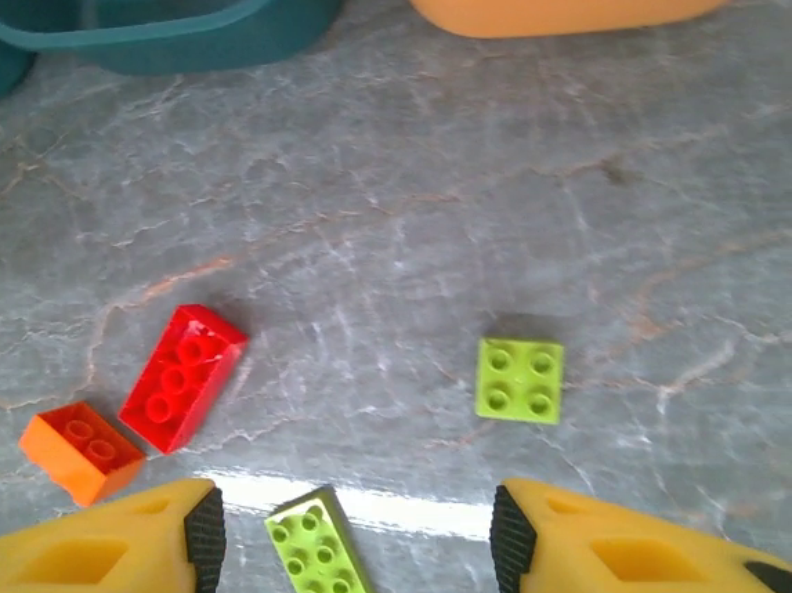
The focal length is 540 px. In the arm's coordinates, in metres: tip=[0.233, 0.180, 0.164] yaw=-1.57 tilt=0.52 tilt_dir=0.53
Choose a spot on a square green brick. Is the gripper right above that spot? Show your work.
Square green brick: at (520, 379)
Spot straight below the gripper: (451, 374)
Error right in the image ≈ 0.028 m
Error up in the image ≈ 0.002 m
Image right, in the arm's axes = (cos(yaw), sin(yaw)) = (cos(-1.57), sin(-1.57)) = (0.001, -1.000)
Image up, in the arm's axes = (-sin(yaw), cos(yaw)) = (1.000, 0.001)
Move = error right · image right + error up · image up = 0.028 · (0.001, -1.000) + 0.002 · (1.000, 0.001) = (0.002, -0.028) m
Target = tip + move = (0.233, 0.180) + (0.002, -0.028) = (0.235, 0.152) m
Distance to move = √(0.002² + (-0.028)²) = 0.028 m
Lined up (within 0.02 m)? 0.028 ≥ 0.02, so no
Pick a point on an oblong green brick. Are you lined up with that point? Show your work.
Oblong green brick: at (322, 560)
Spot straight below the gripper: (451, 374)
Error right in the image ≈ -0.057 m
Error up in the image ≈ -0.086 m
Image right, in the arm's axes = (cos(yaw), sin(yaw)) = (cos(-1.57), sin(-1.57)) = (0.001, -1.000)
Image up, in the arm's axes = (-sin(yaw), cos(yaw)) = (1.000, 0.001)
Move = error right · image right + error up · image up = -0.057 · (0.001, -1.000) + (-0.086) · (1.000, 0.001) = (-0.086, 0.057) m
Target = tip + move = (0.233, 0.180) + (-0.086, 0.057) = (0.147, 0.237) m
Distance to move = √((-0.086)² + 0.057²) = 0.103 m
Lined up (within 0.02 m)? 0.103 ≥ 0.02, so no
